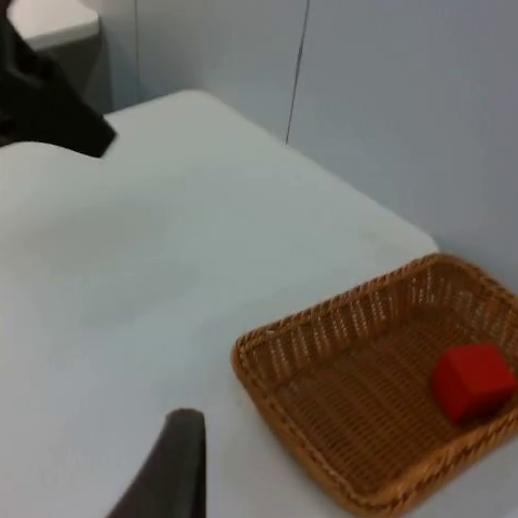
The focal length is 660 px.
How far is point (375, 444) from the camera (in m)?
0.58
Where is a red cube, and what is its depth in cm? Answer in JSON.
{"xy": [472, 380], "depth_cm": 57.4}
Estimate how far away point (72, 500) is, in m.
0.54
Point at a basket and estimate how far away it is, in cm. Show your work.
Position in the image: (332, 410)
Opposite edges: (349, 290), (472, 464)
Apparent size = √((472 - 349)² + (464 - 290)²) = 213 px
True size ≈ 19.3 cm
Distance from the camera = focal length · true size / apparent size = 660 · 19.3 / 213 = 59.8 cm
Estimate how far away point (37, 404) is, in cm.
61.2
